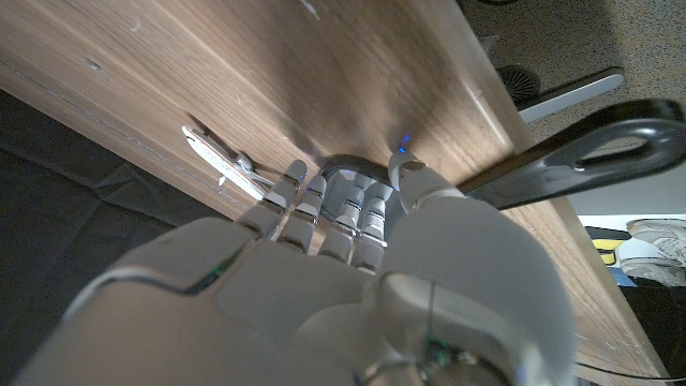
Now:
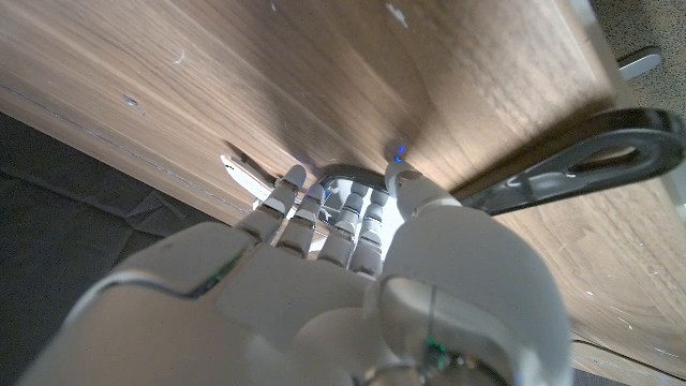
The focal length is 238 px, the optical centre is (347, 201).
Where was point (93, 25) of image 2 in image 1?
out of view
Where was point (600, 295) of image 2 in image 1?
hidden
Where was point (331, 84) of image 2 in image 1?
[271, 64]
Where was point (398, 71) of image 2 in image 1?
[323, 58]
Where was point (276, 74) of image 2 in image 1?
[223, 51]
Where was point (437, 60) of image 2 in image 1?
[351, 51]
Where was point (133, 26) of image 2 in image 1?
out of view
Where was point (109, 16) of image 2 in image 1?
out of view
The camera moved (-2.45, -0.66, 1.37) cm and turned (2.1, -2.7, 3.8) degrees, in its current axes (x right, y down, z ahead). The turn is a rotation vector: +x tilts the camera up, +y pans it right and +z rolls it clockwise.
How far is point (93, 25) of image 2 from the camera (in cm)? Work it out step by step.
In image 1: out of view, so can't triangulate
Estimated depth ~ 11.0 cm
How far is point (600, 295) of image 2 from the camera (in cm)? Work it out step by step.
In image 1: hidden, so can't triangulate
Estimated depth ~ 14.9 cm
